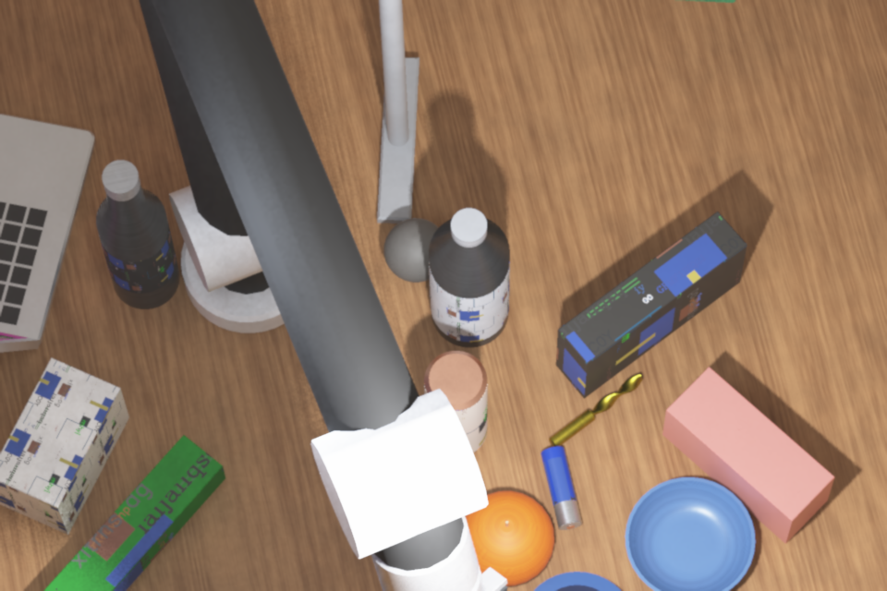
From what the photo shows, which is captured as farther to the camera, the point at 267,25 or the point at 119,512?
the point at 267,25

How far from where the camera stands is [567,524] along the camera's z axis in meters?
2.93

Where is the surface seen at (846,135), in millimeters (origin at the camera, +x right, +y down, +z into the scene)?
(363, -144, 3073)

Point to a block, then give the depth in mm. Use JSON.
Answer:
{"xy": [747, 454], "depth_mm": 2895}

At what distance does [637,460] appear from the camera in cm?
296.6

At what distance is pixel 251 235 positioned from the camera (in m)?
2.45

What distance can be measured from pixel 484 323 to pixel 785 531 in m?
0.32

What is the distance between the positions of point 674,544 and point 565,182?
35.1cm

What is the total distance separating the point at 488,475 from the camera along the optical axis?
9.719 ft

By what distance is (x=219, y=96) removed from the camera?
2453 millimetres

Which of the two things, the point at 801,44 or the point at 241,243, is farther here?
the point at 801,44

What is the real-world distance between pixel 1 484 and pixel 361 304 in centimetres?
58.7

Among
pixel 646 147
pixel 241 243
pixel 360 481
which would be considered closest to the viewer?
pixel 360 481

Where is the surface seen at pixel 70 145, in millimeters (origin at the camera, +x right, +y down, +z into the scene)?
(-335, -135, 3065)

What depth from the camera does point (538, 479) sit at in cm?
296.0

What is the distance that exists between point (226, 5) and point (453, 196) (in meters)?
0.62

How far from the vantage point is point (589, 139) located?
3075 mm

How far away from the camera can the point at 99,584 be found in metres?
2.89
